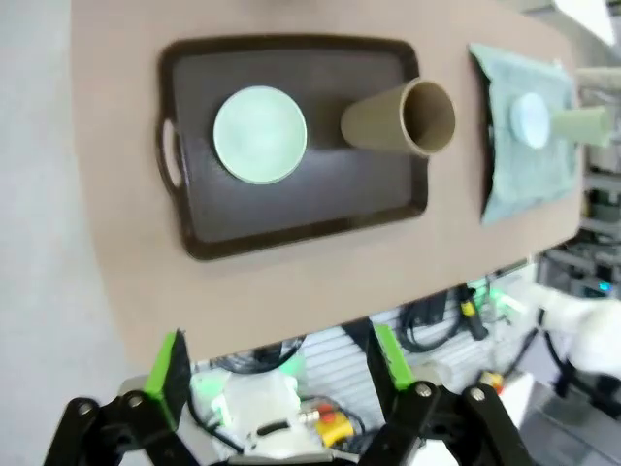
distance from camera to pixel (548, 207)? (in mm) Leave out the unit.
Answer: 759
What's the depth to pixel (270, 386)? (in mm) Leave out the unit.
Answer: 631
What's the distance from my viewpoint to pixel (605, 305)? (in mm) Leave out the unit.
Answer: 712
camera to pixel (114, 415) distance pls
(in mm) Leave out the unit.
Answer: 87
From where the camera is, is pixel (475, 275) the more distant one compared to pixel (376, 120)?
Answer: yes
